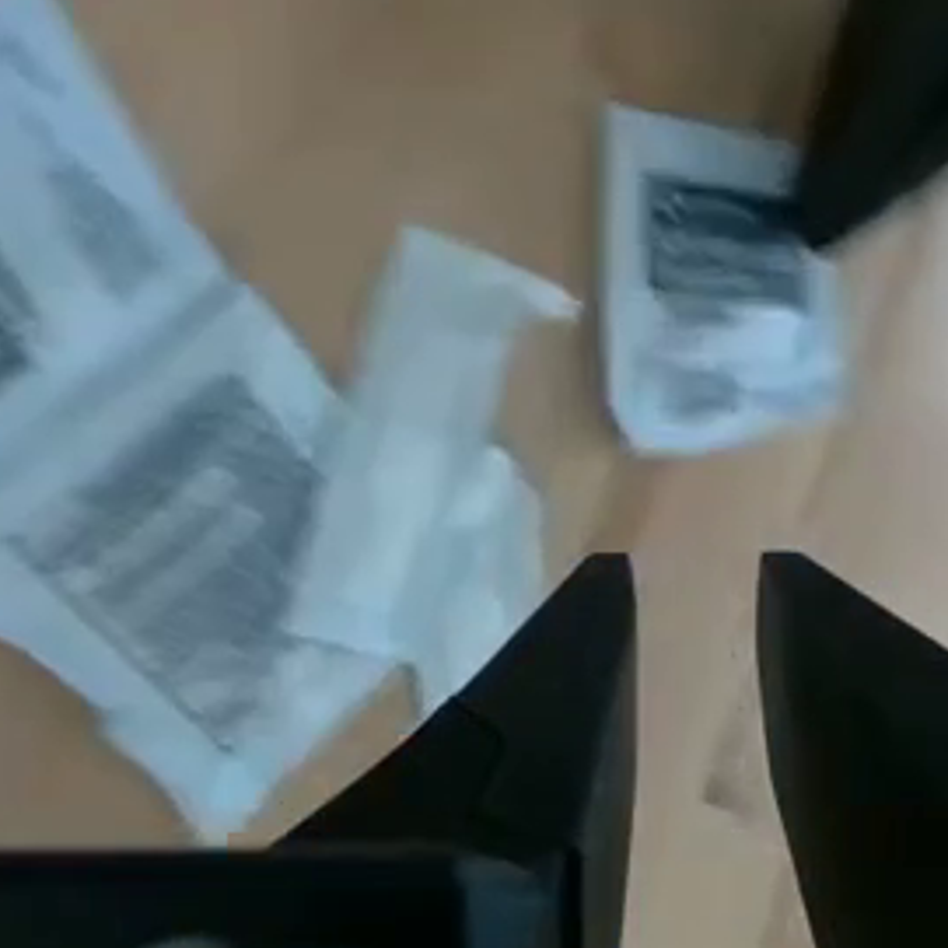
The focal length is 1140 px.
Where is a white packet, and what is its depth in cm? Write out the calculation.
Pixel: (725, 309)
Opposite edges: (724, 131), (724, 446)
Size in pixels = 446 - 131 = 315 px
Actual size: about 5.5 cm
Depth = focal length * actual size / size in pixels = 1140 * 5.5 / 315 = 19.9 cm
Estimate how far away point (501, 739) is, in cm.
6.9
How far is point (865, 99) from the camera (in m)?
0.18
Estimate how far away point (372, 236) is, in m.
0.16
